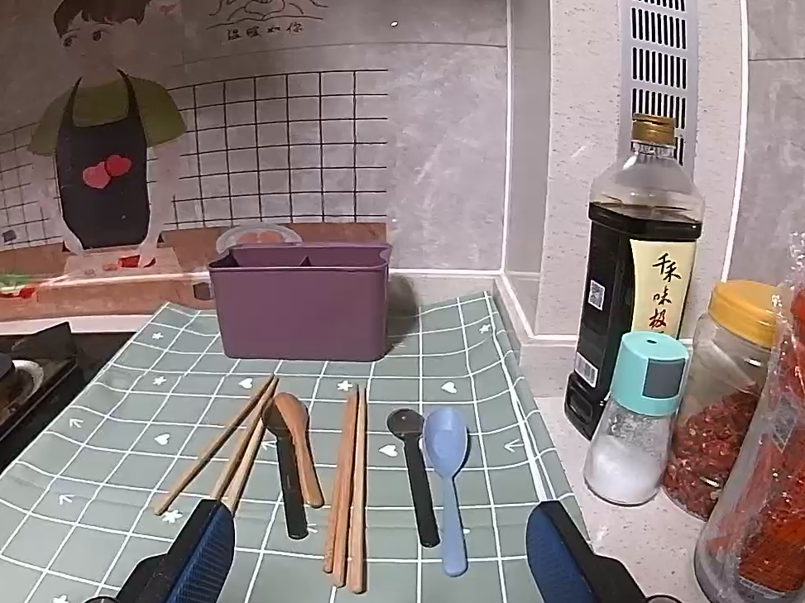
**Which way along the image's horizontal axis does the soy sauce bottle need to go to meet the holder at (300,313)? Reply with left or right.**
Left

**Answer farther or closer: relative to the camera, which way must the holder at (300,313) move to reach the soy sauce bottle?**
Closer

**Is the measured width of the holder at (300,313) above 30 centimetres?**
No

